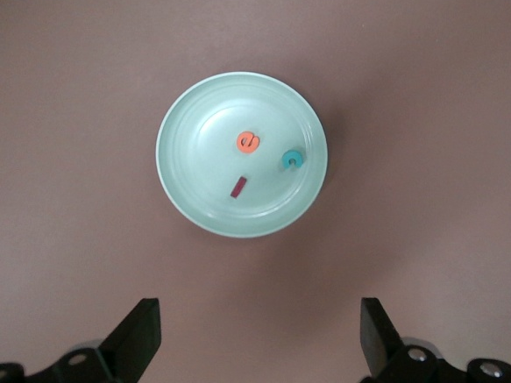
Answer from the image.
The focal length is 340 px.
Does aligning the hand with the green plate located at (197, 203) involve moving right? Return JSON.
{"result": false}
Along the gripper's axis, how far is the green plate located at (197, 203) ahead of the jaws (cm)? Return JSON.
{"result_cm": 25.4}
